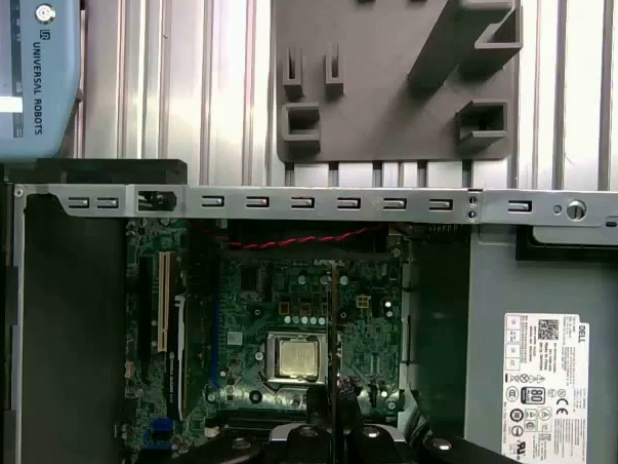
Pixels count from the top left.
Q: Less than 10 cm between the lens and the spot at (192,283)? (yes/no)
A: No
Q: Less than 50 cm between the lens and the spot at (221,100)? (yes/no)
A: Yes
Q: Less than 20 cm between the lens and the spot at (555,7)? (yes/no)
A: No
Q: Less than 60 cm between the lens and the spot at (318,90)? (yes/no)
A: Yes
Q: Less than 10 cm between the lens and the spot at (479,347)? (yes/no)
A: No
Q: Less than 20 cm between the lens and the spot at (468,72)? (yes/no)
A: No
